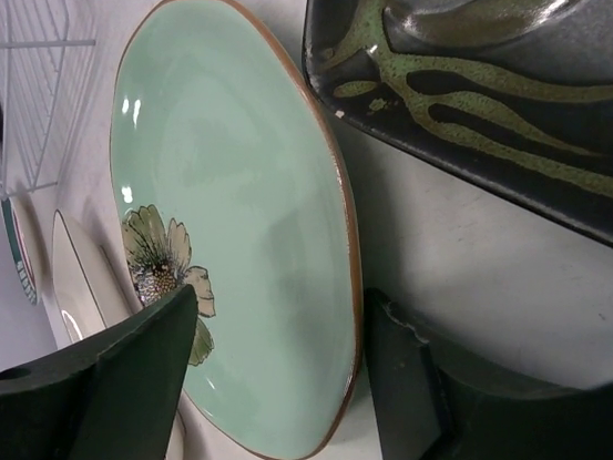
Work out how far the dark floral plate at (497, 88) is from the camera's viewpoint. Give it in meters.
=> 0.088
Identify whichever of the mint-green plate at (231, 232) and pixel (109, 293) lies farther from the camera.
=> pixel (109, 293)
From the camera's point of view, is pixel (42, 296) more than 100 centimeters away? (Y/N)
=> N
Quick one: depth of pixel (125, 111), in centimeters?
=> 22.4
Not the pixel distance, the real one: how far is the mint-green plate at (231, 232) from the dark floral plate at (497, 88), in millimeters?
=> 132
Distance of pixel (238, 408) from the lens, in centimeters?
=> 20.5
